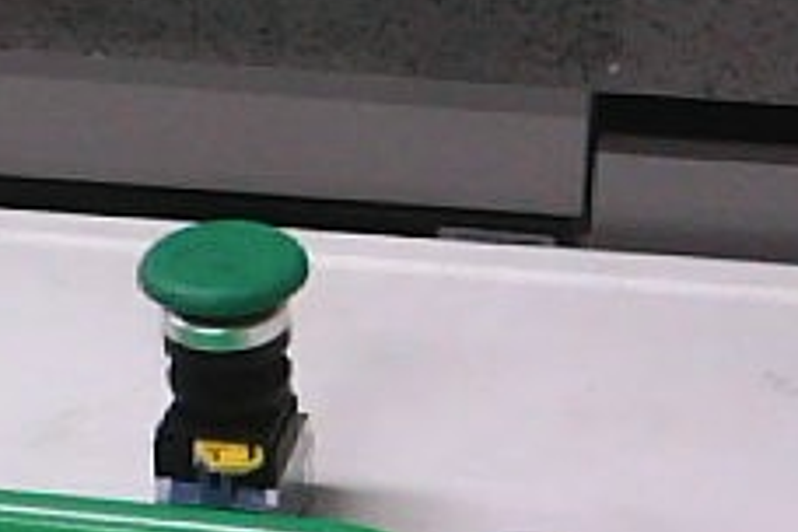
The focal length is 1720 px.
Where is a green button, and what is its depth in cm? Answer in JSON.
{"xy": [215, 271], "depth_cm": 38.6}
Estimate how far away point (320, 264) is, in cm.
54.9
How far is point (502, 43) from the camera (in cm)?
52.2
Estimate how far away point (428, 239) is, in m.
0.563
